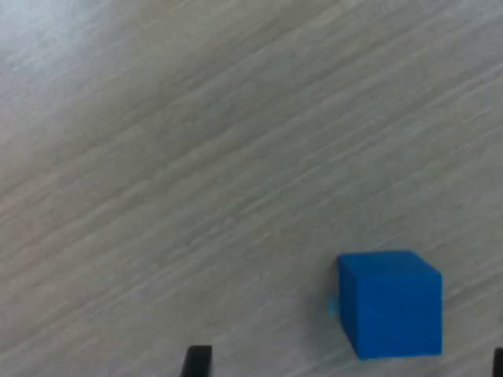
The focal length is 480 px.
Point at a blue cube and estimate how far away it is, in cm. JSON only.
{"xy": [390, 294], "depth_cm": 14.1}
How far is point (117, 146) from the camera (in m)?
0.159
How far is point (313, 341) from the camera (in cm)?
17.1
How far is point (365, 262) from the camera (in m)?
0.155
